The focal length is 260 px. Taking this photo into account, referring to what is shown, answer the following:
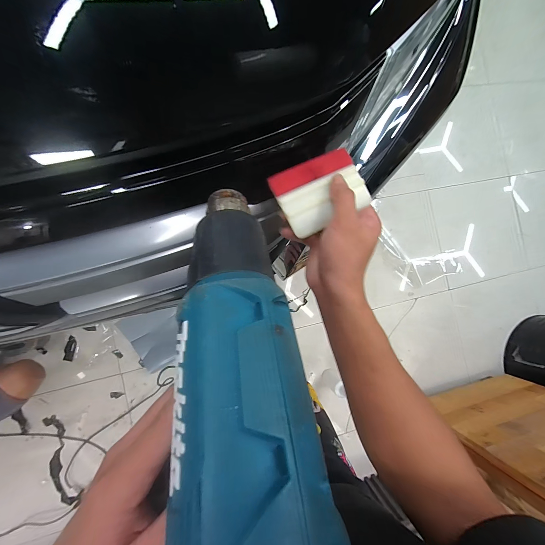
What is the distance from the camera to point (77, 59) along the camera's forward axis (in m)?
0.856

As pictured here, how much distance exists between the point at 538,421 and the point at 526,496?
407mm

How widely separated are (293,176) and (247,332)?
0.206m

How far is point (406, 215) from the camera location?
1574 mm

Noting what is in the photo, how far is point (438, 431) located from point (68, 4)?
1.017 meters

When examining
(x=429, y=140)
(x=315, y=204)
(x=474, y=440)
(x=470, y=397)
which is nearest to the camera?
(x=315, y=204)

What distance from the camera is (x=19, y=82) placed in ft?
3.711

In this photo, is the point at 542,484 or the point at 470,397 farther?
the point at 470,397

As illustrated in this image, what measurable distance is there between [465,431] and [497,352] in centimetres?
77.8

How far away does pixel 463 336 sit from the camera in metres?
1.546

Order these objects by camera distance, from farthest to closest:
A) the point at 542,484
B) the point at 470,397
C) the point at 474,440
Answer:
the point at 470,397
the point at 474,440
the point at 542,484

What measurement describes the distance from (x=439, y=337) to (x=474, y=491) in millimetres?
1523

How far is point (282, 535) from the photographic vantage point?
89 millimetres

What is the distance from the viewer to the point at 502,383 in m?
1.358

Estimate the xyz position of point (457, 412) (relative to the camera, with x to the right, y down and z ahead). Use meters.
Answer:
(0.896, 0.680, 1.239)

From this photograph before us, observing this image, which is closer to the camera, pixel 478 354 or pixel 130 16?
pixel 130 16

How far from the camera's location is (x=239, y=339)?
12.6cm

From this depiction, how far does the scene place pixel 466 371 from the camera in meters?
1.546

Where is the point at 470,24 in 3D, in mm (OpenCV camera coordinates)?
(350, -439, 453)

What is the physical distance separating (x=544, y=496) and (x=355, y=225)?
3.779 ft

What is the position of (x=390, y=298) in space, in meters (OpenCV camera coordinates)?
(0.651, 0.144, 1.415)

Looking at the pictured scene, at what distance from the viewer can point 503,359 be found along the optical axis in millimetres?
1553
